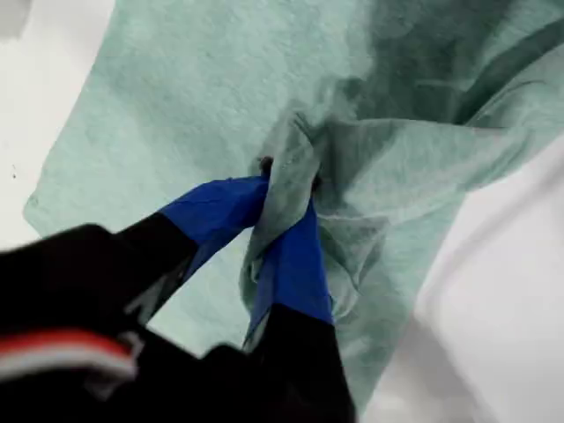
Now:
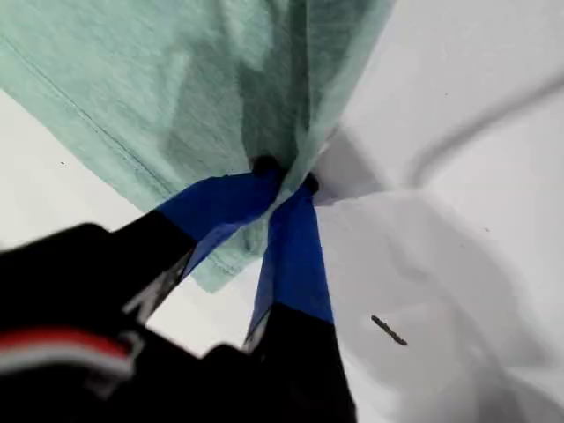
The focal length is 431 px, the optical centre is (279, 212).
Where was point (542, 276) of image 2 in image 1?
out of view
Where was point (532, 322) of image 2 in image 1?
out of view
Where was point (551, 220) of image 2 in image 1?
out of view
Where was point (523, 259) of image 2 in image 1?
out of view
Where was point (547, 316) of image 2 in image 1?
out of view
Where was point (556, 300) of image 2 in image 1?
out of view
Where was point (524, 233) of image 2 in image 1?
out of view
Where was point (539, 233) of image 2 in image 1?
out of view
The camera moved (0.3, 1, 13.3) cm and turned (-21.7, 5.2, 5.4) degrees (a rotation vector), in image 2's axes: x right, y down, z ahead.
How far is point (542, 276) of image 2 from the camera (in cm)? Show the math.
Same point in image 1: out of view, so can't triangulate
Depth ≈ 12.6 cm
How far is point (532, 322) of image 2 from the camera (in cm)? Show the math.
Same point in image 1: out of view, so can't triangulate
Depth ≈ 13.8 cm
